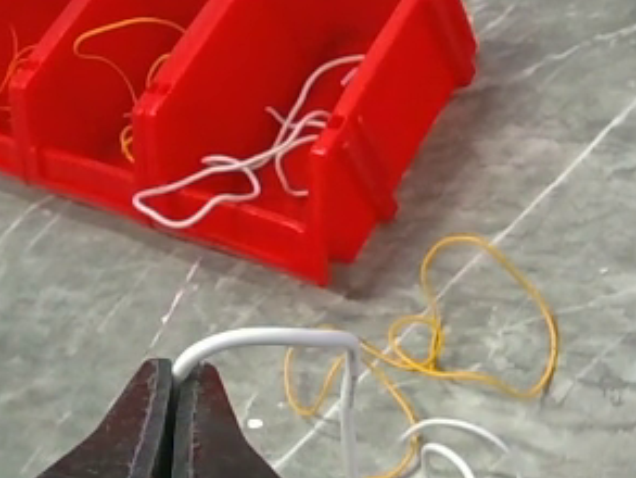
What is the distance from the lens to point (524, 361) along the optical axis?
1.233 feet

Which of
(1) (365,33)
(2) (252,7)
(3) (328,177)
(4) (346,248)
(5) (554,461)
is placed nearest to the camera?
(5) (554,461)

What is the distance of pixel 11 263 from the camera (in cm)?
55.2

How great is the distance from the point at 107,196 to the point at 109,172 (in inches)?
0.65

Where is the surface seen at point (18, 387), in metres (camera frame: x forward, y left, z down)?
(0.487, 0.178, 0.088)

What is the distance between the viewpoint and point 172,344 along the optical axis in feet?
1.503

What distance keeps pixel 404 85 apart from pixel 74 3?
24.0 cm

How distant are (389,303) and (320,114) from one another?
10.9cm

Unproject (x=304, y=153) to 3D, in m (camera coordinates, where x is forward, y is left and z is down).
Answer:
(0.490, 0.009, -0.048)

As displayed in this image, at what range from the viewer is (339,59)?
50.8 cm

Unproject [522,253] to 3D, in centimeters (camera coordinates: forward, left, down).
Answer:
(40.6, -9.2, 0.7)

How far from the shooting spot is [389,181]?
0.435 m

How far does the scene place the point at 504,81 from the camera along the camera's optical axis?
46.8 centimetres

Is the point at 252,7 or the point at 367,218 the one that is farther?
the point at 252,7

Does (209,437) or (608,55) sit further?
(608,55)

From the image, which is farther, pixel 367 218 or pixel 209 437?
pixel 367 218

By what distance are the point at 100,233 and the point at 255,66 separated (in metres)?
0.144

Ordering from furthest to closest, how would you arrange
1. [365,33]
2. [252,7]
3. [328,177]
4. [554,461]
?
1. [365,33]
2. [252,7]
3. [328,177]
4. [554,461]

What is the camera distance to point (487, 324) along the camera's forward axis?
0.393m

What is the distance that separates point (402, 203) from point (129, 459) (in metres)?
0.363

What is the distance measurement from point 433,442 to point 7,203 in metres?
0.366

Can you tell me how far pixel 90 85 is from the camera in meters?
0.550

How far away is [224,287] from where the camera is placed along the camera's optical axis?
46.5 cm
